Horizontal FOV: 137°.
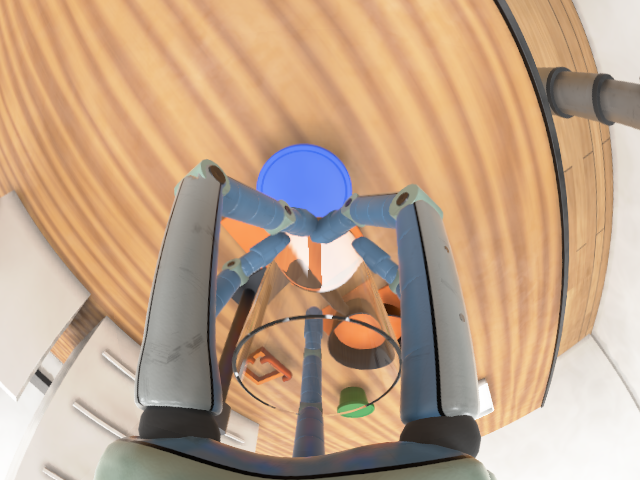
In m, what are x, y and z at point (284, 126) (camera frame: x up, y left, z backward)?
(0.132, 0.041, -0.291)

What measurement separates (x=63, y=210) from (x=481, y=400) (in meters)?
1.181

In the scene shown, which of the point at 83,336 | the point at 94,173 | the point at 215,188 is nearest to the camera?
the point at 215,188

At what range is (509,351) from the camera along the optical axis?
513 millimetres

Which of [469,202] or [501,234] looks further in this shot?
[501,234]

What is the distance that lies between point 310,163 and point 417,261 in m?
0.218

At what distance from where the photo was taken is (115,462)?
20mm

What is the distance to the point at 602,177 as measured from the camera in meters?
1.118

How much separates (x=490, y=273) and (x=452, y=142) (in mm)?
240

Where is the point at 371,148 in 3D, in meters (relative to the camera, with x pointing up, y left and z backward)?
(0.109, -0.061, -0.303)

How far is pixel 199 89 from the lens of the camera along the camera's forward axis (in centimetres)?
26.5

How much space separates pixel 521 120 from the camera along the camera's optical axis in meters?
0.269

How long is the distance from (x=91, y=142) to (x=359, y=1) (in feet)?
1.365

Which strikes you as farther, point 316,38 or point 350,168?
point 350,168

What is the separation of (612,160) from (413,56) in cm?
220.1

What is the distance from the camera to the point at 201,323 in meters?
0.046

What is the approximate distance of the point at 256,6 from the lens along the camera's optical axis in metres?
0.217

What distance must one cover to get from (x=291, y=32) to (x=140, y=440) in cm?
33.5

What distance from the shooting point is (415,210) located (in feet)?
0.248

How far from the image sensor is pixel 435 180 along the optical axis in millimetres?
319

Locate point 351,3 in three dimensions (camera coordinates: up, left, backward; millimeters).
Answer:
(264, -35, -216)

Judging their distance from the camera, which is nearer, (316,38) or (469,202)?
(316,38)

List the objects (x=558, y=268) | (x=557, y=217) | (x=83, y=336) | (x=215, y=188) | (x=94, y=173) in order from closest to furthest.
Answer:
(x=215, y=188)
(x=94, y=173)
(x=557, y=217)
(x=558, y=268)
(x=83, y=336)
